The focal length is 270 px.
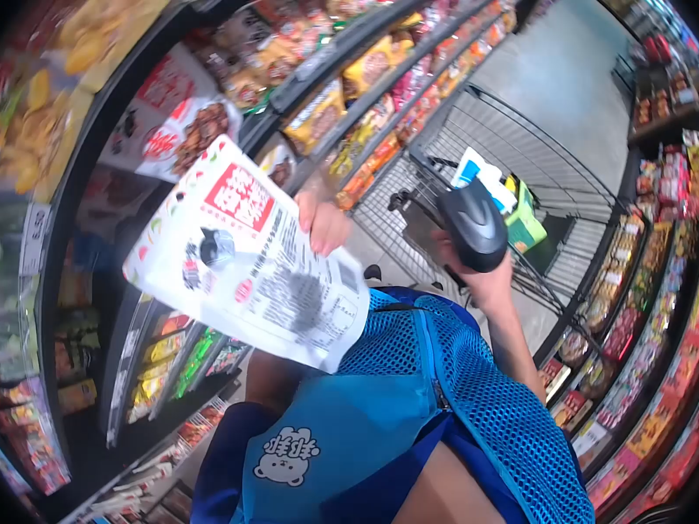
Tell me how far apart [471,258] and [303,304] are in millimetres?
183

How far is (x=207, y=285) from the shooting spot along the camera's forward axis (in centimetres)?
19.7

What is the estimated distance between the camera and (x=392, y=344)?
31.2cm

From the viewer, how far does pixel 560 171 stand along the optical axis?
661 mm

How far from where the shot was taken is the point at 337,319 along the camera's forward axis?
28.7 centimetres

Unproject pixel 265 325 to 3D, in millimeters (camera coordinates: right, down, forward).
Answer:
(-78, 60, 237)

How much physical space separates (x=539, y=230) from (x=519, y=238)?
8.6 cm

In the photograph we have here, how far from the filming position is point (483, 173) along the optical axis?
86.4cm

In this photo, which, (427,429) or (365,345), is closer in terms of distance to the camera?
(427,429)

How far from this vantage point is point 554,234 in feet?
2.494

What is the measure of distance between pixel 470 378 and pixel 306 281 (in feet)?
0.679

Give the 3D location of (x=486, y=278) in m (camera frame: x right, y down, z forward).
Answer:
(0.158, 0.020, 0.280)

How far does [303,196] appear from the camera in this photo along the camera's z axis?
0.297 m

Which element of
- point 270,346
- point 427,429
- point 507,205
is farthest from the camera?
point 507,205

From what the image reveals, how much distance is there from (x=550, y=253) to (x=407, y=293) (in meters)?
0.674

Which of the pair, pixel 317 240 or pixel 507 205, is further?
pixel 507 205

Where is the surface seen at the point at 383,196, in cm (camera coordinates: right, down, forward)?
(17.8, -34.8, 138.6)

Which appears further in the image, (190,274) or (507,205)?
(507,205)

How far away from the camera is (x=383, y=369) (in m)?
0.278

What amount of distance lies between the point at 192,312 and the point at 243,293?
49 millimetres

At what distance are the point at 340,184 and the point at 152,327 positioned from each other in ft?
2.434

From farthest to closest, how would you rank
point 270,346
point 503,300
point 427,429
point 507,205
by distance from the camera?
point 507,205 > point 503,300 > point 270,346 > point 427,429

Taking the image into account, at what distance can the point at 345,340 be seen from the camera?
0.971 ft
